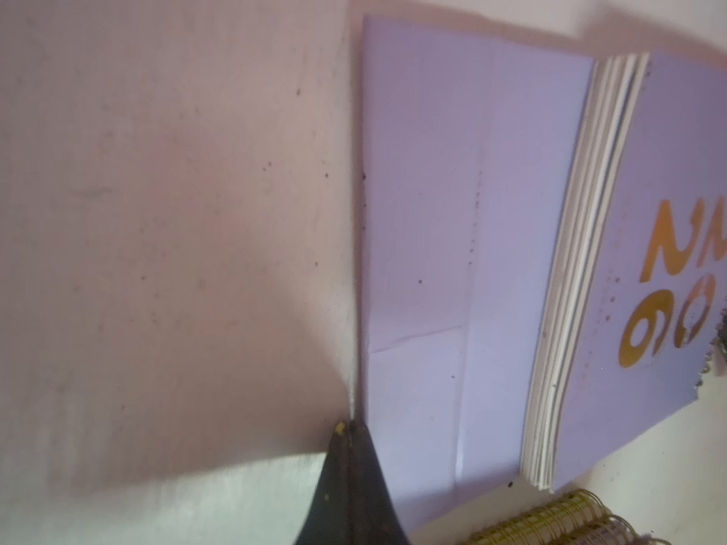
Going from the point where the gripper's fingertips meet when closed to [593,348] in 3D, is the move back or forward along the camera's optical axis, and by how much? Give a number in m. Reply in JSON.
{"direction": "forward", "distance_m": 0.022}

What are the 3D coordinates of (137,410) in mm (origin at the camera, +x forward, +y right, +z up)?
(67, -51, -30)

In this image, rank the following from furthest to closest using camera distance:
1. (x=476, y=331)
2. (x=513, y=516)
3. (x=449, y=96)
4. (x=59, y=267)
(x=513, y=516) > (x=476, y=331) > (x=449, y=96) > (x=59, y=267)

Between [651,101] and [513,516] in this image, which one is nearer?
[651,101]

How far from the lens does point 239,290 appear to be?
70 mm

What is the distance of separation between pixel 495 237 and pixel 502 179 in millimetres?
16

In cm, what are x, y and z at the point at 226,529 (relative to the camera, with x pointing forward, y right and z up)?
(8.5, -3.9, -6.9)

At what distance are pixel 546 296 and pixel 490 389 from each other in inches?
1.47

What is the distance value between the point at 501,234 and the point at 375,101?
5.4 cm

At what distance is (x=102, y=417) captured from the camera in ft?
0.209

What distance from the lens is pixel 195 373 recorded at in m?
0.070

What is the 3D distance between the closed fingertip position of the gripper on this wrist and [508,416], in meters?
0.068

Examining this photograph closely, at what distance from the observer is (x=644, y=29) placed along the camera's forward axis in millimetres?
107

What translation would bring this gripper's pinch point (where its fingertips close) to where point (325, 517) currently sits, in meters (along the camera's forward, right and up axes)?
(-0.034, -0.002, 0.003)

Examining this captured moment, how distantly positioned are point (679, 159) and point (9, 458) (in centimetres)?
19.6

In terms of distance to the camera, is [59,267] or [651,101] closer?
[59,267]

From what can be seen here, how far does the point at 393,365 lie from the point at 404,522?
6.3cm

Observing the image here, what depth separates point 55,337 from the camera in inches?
2.22

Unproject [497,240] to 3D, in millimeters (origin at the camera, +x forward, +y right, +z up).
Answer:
(97, 41, 9)

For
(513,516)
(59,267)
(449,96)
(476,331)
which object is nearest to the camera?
(59,267)

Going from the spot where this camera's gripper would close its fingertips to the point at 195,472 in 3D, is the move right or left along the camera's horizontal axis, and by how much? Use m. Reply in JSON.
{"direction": "left", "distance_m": 0.038}

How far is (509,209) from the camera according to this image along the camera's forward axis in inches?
3.77

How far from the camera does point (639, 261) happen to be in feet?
0.373

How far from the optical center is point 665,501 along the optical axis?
0.257 metres

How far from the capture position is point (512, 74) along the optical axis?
0.084 meters

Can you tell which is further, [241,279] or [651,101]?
[651,101]

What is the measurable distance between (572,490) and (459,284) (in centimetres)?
15.8
